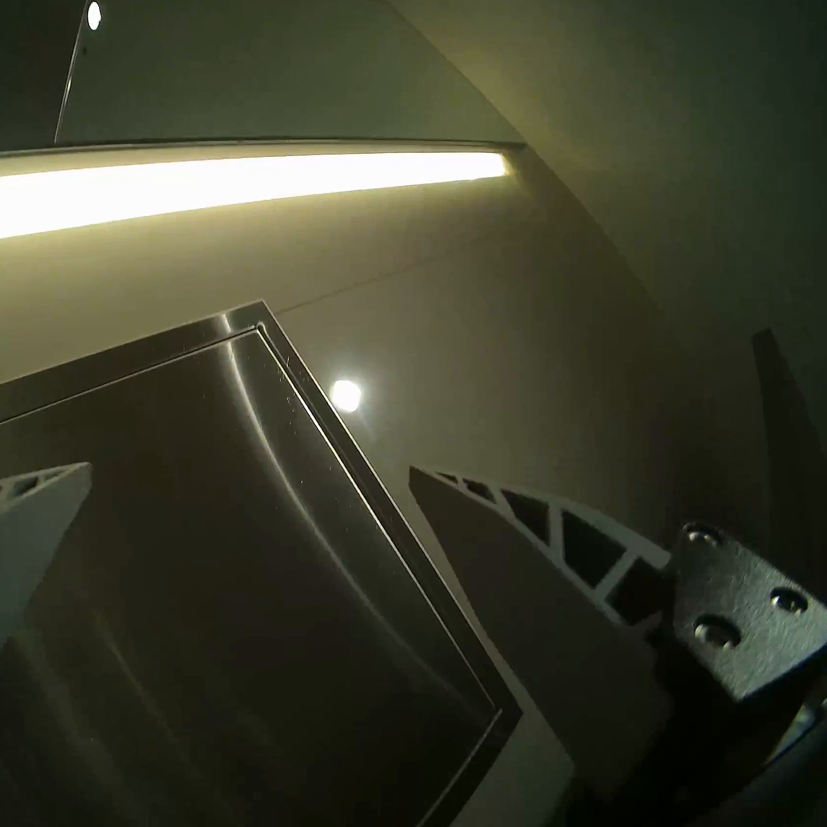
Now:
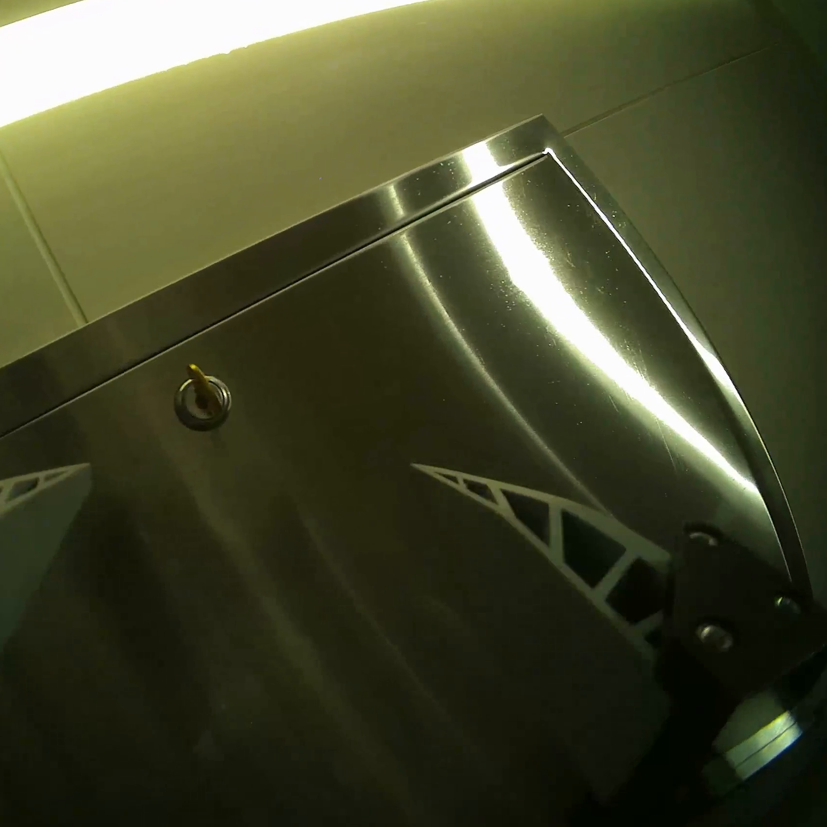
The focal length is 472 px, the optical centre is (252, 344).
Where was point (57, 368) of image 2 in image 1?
out of view
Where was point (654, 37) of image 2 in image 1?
[395, 233]
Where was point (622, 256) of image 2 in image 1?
[308, 399]
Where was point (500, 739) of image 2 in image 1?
[171, 741]
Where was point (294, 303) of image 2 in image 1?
[50, 418]
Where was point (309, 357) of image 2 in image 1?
[54, 456]
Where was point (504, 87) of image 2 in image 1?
[245, 276]
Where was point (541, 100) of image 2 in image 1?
[272, 286]
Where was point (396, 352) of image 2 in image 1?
[119, 457]
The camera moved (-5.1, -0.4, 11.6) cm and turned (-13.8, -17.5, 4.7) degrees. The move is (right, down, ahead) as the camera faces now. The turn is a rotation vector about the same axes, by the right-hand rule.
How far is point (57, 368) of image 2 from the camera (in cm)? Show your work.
Same point in image 1: out of view, so can't triangulate
Depth by eye ≈ 18.6 cm
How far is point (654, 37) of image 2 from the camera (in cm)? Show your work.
Same point in image 1: (395, 233)
Lens distortion: too large to triangulate
Depth by eye ≈ 36.4 cm
